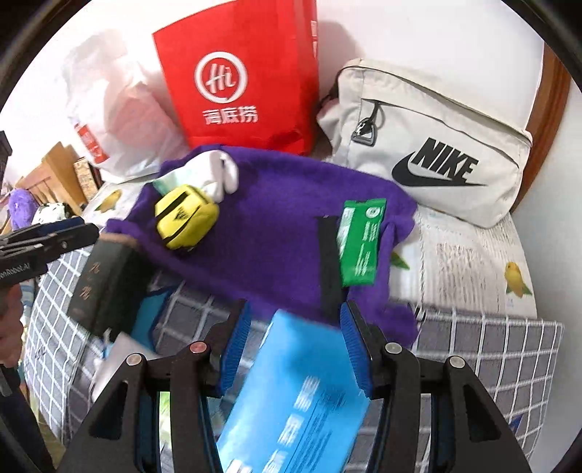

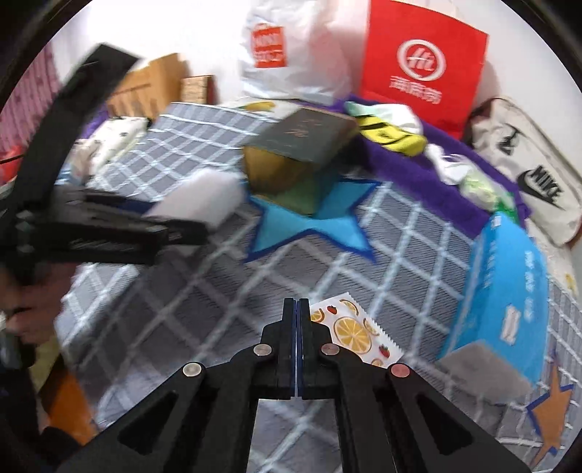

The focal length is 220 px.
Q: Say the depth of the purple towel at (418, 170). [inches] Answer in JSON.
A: {"result_in": 8.3}
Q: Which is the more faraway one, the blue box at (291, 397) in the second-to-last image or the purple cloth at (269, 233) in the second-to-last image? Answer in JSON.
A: {"result": "purple cloth"}
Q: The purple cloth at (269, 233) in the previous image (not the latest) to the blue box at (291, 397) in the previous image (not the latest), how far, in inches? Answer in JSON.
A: {"result_in": 7.2}
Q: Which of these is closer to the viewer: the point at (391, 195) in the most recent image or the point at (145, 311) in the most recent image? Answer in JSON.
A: {"result": "point at (145, 311) in the most recent image"}
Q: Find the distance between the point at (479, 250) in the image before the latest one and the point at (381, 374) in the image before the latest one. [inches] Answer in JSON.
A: {"result_in": 11.6}
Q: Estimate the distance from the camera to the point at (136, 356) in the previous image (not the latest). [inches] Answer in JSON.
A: {"result_in": 2.5}
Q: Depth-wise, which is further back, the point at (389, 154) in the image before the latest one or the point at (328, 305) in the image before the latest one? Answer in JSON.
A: {"result": "point at (389, 154) in the image before the latest one"}
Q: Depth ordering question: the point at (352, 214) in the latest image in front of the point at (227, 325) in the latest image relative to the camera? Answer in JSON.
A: {"result": false}
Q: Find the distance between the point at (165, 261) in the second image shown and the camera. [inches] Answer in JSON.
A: {"result_in": 6.7}
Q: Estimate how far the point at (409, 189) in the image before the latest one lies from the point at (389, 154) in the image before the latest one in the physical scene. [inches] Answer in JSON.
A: {"result_in": 2.1}
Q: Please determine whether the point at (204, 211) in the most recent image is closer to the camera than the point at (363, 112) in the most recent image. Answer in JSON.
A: {"result": true}
